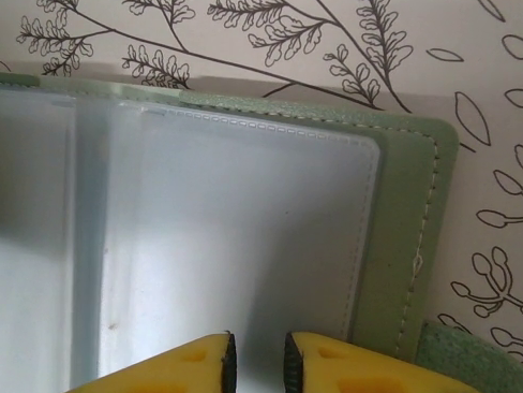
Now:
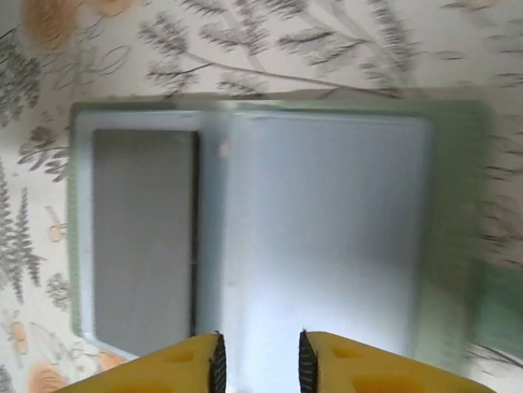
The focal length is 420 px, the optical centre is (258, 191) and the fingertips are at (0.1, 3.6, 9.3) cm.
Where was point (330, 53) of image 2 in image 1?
[281, 33]
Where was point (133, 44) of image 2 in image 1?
out of view
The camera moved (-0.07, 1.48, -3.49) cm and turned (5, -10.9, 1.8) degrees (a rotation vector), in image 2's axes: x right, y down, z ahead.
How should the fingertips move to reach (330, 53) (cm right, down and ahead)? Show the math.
Same point in image 1: (281, 33)
Lens distortion: small
Without the rotation = (281, 33) rotated by (-5, 10.9, -1.8) degrees = (357, 68)
Disparity in x = 357 − 330 = 27 px
Pixels from centre = 357 − 258 = 99 px
Depth = (focal length × move right − pixels from centre × move ahead) ÷ disparity = (420 × (-0.07) − 99 × (-3.49)) ÷ 27 = (-29.4 − (-345.51)) ÷ 27 = 316.11 ÷ 27 = 11.7 cm
Right of the camera = (x − centre x) × depth ÷ focal length = (330 − 258) × 11.7 ÷ 420 = 2.0 cm
Down from the camera = (y − centre y) × depth ÷ focal length = (53 − 191) × 11.7 ÷ 420 = -3.8 cm
Offset = (right, down, depth) − fingertips = (2.0, -3.8, 11.7) − (0.1, 3.6, 9.3) = (1.9, -7.4, 2.4) cm
Between the fingers? no
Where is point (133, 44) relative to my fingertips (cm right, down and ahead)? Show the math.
Same point in image 1: out of view, so can't triangulate
Depth by eye ≈ 16.3 cm
Right of the camera = (x − centre x) × depth ÷ focal length = (133 − 258) × 16.3 ÷ 420 = -4.9 cm
Down from the camera = (y − centre y) × depth ÷ focal length = (44 − 191) × 16.3 ÷ 420 = -5.7 cm
Offset = (right, down, depth) − fingertips = (-4.9, -5.7, 16.3) − (0.1, 3.6, 9.3) = (-5.0, -9.3, 7.0) cm
Between the fingers? no
